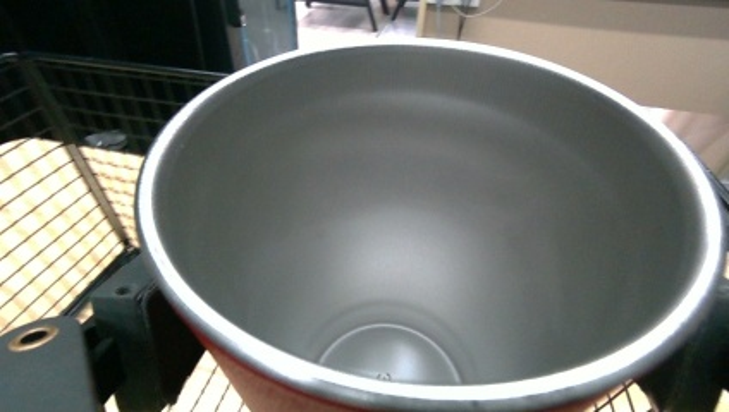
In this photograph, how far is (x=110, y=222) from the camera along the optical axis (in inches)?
11.18

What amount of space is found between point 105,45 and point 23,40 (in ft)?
0.638

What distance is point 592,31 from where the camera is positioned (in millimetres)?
1221

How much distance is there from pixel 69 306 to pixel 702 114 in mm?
1828

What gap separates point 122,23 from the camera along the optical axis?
1137 millimetres

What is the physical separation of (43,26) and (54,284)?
3.904 feet

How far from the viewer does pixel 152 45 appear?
1168 mm

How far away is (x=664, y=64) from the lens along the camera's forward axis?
124.3 cm

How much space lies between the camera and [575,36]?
1241 mm

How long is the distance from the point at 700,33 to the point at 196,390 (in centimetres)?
163.7

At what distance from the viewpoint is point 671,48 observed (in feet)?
3.980

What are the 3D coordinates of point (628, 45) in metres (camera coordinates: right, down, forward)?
(0.877, -0.532, 1.228)

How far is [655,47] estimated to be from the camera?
47.87 inches

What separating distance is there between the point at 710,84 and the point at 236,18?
5.293 feet

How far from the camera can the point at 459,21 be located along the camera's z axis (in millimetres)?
1269

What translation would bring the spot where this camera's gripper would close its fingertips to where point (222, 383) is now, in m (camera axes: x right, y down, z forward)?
(-0.095, 0.103, 0.115)

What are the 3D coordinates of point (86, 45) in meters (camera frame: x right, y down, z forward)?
(-0.850, -0.492, 1.138)

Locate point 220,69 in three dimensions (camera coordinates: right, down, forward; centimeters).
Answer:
(-48.0, -45.8, 125.1)

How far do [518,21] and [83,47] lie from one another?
4.561ft
